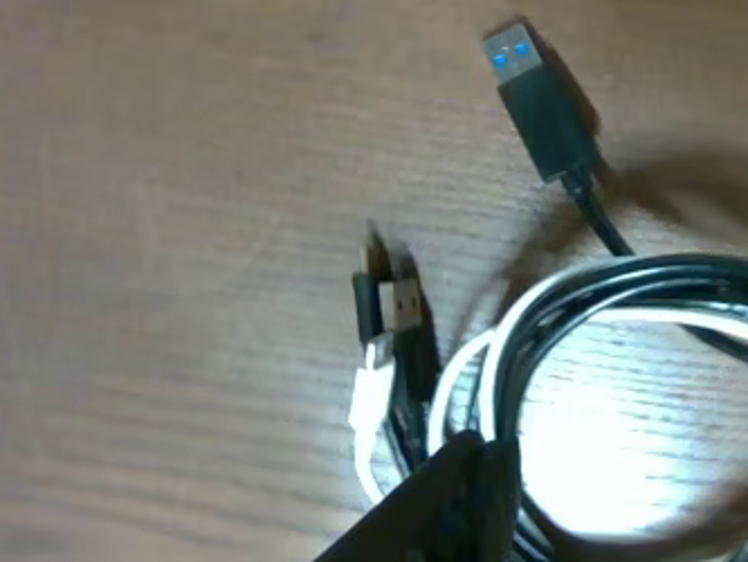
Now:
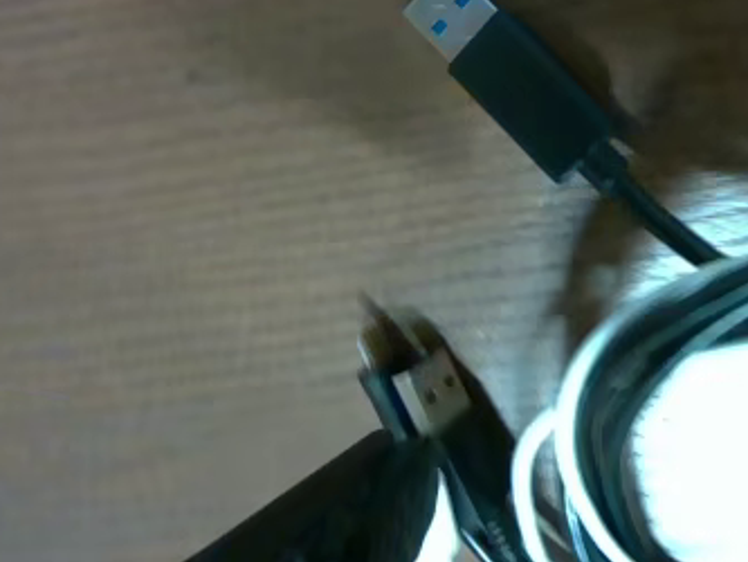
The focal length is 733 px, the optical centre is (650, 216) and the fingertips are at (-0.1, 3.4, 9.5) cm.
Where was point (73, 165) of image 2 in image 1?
[199, 68]
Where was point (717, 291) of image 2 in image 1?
[632, 269]
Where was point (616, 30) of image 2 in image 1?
[609, 101]
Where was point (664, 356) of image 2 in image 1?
[580, 308]
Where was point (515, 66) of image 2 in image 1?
[542, 101]
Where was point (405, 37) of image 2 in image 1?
[470, 58]
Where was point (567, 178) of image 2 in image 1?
[550, 181]
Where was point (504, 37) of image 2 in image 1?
[541, 80]
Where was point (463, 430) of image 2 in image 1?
[414, 339]
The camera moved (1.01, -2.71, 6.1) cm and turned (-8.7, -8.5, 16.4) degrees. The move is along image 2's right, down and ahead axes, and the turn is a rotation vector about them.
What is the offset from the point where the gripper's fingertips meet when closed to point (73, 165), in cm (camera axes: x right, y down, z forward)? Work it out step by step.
Same point in image 1: (199, 68)
Lens distortion: small
Corrected for the turn = (199, 68) rotated by (8.7, 8.5, -16.4) degrees = (289, 80)
Disparity in x = 289 − 73 = 216 px
Pixels from centre = 289 − 650 = -361 px
Depth = (focal length × move right − pixels from centre × move ahead) ÷ disparity = (733 × 1.01 − (-361) × 6.1) ÷ 216 = (740.33 − (-2202.1)) ÷ 216 = 2942.43 ÷ 216 = 13.6 cm
Right of the camera ≈ -10.9 cm
Down from the camera ≈ -1.0 cm
Offset = (right, down, depth) − fingertips = (-10.9, -1.0, 13.6) − (-0.1, 3.4, 9.5) = (-10.8, -4.4, 4.1) cm
Would closing now pinch that exact spot? no
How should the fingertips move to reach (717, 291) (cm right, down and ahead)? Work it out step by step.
Same point in image 1: (632, 269)
Lens distortion: small
Corrected for the turn = (632, 269) rotated by (8.7, 8.5, -16.4) degrees = (740, 146)
Disparity in y = 146 − 291 = -145 px
Pixels from centre = 146 − 216 = -70 px
Depth = (focal length × move down − pixels from centre × move ahead) ÷ disparity = (733 × (-2.71) − (-70) × 6.1) ÷ (-145) = (-1986.43 − (-427)) ÷ (-145) = -1559.43 ÷ (-145) = 10.8 cm
Right of the camera = (x − centre x) × depth ÷ focal length = (717 − 650) × 10.8 ÷ 733 = 1.0 cm
Down from the camera = (y − centre y) × depth ÷ focal length = (291 − 216) × 10.8 ÷ 733 = 1.1 cm
Offset = (right, down, depth) − fingertips = (1.0, 1.1, 10.8) − (-0.1, 3.4, 9.5) = (1.1, -2.3, 1.3) cm
Would closing now pinch that exact spot? no
